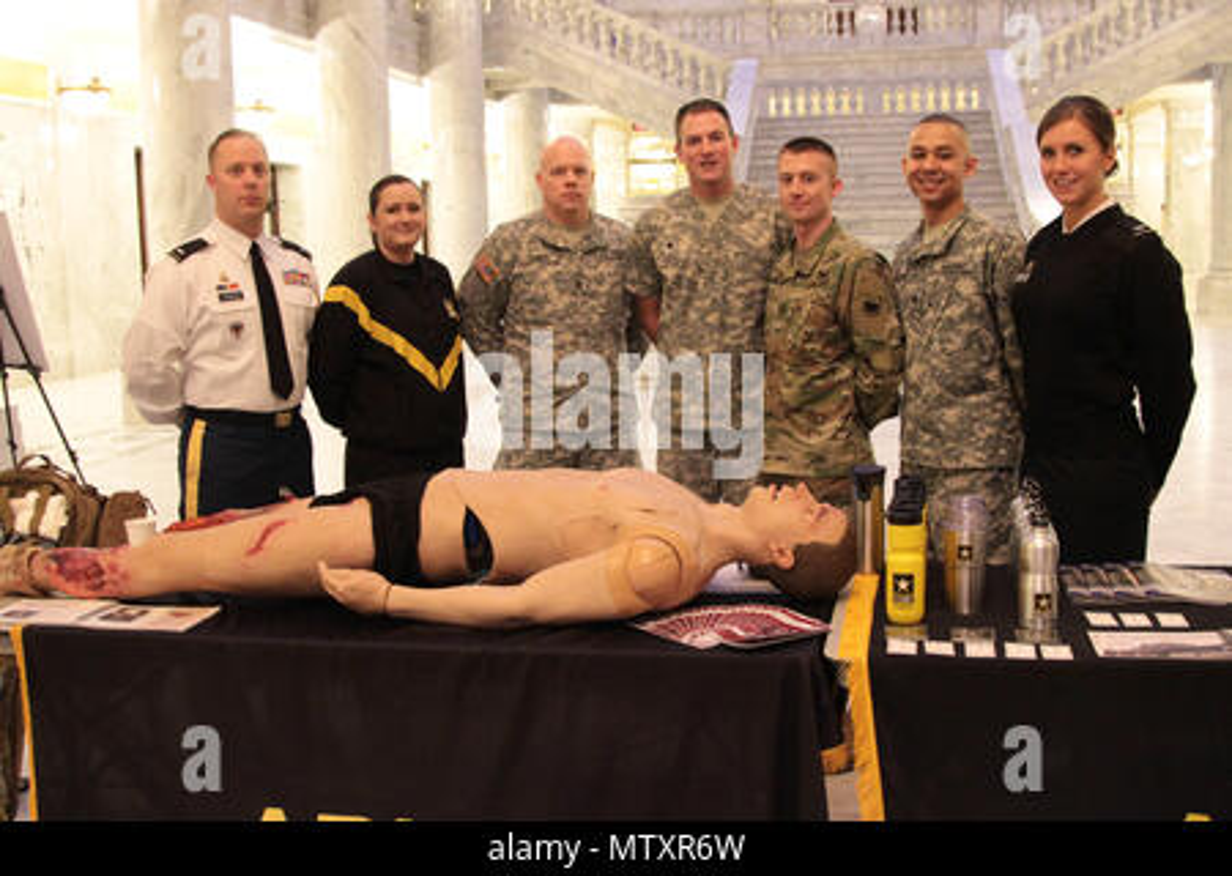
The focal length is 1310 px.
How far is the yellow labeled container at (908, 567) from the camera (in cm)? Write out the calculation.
Edge pixels: (906, 510), (906, 626)
Real span: about 24.5 cm
Span in pixels = 626 - 510 = 116 px
Depth = focal length * real span / span in pixels = 1310 * 24.5 / 116 = 276.7 cm
